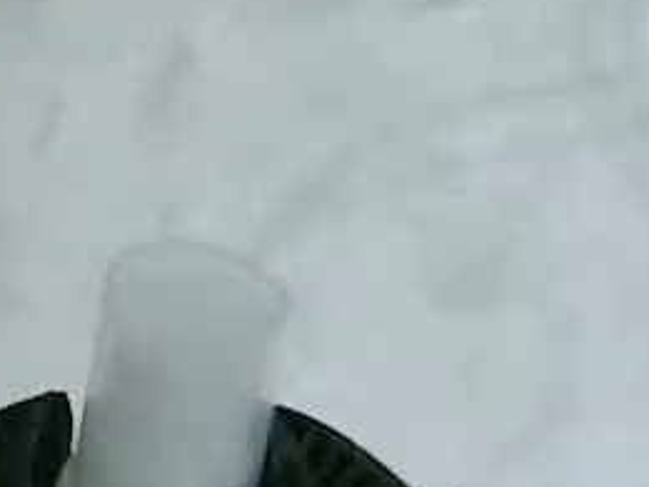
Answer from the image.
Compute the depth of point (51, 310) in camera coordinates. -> 8.4 inches
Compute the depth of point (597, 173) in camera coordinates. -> 8.3 inches
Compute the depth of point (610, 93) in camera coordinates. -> 8.1 inches
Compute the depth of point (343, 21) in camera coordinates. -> 7.7 inches
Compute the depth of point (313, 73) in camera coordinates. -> 7.8 inches
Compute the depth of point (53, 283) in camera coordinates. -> 8.3 inches
